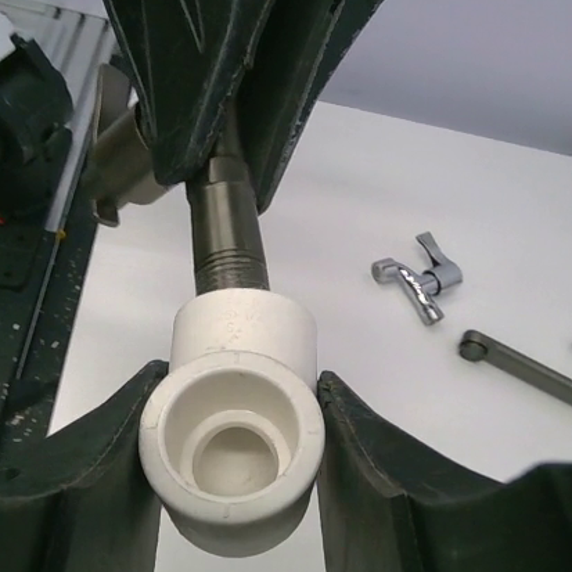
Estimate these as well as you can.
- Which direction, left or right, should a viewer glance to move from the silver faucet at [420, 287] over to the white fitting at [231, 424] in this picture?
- left
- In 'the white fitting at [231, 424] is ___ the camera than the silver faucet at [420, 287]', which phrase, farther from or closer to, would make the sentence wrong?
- farther from
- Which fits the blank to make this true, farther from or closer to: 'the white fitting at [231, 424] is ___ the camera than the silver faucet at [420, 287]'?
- closer to
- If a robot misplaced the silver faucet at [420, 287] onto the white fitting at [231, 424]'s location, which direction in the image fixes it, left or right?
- right
